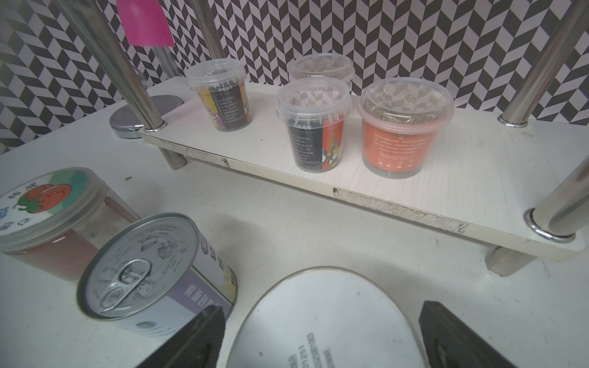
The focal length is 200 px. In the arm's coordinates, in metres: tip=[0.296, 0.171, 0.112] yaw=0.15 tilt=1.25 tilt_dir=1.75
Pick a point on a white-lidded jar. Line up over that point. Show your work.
White-lidded jar: pixel (321, 325)
Where the gripper would land: (320, 313)
Gap right in the image ≈ 0.000 m
Gap up in the image ≈ -0.005 m
Image right, in the arm's axes = (cos(yaw), sin(yaw)) = (cos(0.15), sin(0.15)) = (0.989, 0.149)
Image up, in the arm's axes = (-sin(yaw), cos(yaw)) = (-0.149, 0.989)
Move = gap right · image right + gap up · image up = 0.000 · (0.989, 0.149) + (-0.005) · (-0.149, 0.989) = (0.001, -0.005) m
Target = tip + move = (0.296, 0.171) + (0.001, -0.005) = (0.297, 0.166) m
Length of the move = √(0.001² + (-0.005)²) = 0.005 m
Lined up before moving (within 0.02 m)? 0.005 < 0.02, so yes
